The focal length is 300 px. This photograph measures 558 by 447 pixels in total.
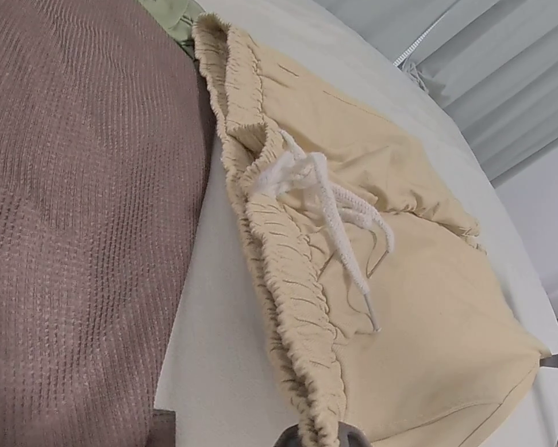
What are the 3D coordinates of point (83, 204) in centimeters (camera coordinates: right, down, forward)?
(-7.5, -0.9, 10.5)

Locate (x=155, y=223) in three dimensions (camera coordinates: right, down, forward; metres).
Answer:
(-0.058, -0.001, 0.136)

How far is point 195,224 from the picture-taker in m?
0.159

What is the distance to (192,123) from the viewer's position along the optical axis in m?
0.185

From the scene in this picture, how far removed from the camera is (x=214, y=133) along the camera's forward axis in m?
0.210

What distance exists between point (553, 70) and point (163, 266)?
205.8 cm

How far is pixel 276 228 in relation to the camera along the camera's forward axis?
131 mm

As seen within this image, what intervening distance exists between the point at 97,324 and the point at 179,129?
11.7 centimetres

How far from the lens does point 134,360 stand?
9.9cm

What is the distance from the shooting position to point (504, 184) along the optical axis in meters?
1.857

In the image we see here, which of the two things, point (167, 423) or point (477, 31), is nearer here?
point (167, 423)

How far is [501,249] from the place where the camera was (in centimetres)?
59.0

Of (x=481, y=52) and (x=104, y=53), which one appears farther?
(x=481, y=52)

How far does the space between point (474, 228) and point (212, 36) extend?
41.9 centimetres

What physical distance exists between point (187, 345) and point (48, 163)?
3.73 inches

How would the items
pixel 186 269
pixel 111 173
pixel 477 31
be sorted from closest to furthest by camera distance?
pixel 111 173 → pixel 186 269 → pixel 477 31

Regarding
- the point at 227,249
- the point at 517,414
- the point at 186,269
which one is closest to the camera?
the point at 186,269

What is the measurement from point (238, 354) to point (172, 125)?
13.0cm

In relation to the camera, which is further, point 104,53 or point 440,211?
point 440,211

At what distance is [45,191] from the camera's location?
3.70 inches

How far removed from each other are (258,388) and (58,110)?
15.1cm

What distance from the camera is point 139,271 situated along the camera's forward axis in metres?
0.119

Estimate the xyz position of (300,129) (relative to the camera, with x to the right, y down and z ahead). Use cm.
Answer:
(1.6, -7.1, 22.5)
